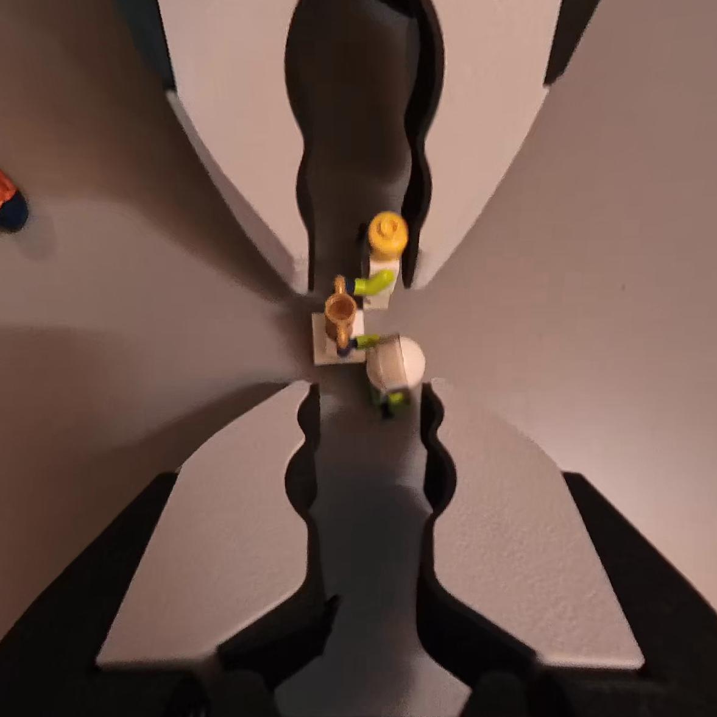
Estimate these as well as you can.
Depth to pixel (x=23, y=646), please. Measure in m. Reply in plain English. About 0.061m.
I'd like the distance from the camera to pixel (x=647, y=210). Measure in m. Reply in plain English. About 0.171m from the camera.
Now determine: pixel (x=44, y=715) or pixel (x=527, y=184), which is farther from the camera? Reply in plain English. Looks like pixel (x=527, y=184).
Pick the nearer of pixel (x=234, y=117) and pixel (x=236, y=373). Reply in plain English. Pixel (x=234, y=117) is closest.
